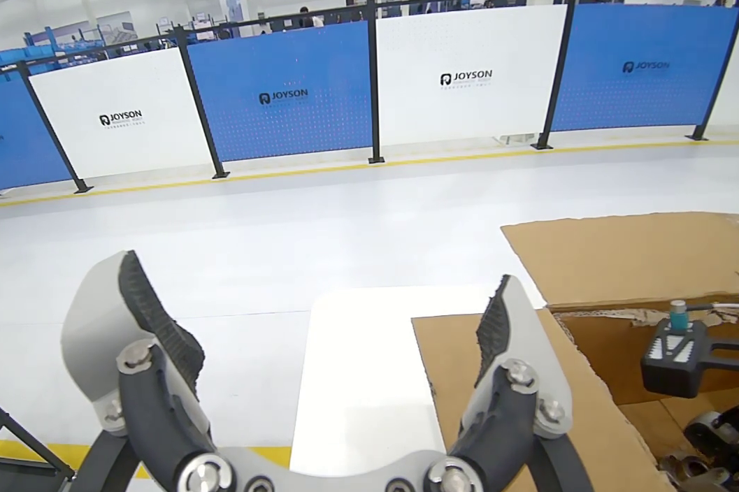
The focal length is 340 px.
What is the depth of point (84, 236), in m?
2.360
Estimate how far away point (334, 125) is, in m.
2.796
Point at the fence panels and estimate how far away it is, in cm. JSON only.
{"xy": [464, 81], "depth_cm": 256.3}
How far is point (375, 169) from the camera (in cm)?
286.3
